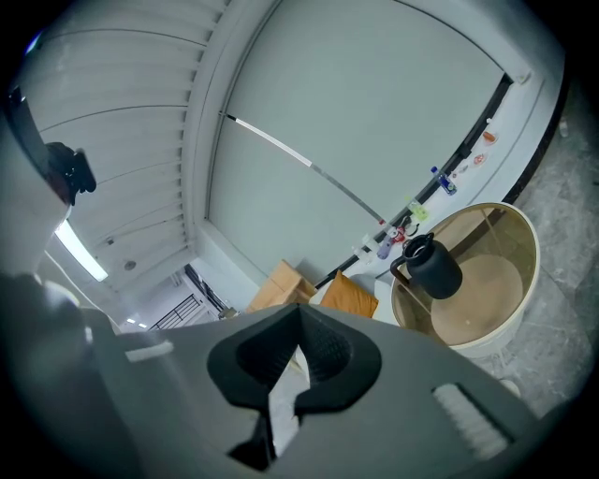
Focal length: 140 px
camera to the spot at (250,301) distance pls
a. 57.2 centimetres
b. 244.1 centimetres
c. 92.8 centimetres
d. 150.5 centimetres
b. 244.1 centimetres
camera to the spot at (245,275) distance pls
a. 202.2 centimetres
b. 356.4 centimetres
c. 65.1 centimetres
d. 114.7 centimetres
a. 202.2 centimetres
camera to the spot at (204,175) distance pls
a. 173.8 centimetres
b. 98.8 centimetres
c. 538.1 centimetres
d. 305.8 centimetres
a. 173.8 centimetres
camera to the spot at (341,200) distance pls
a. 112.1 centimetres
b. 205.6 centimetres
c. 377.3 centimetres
a. 112.1 centimetres
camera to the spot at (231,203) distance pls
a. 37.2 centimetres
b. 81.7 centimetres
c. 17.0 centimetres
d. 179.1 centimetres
d. 179.1 centimetres
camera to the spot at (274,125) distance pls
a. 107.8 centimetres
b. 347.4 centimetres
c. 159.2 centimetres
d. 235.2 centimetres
a. 107.8 centimetres
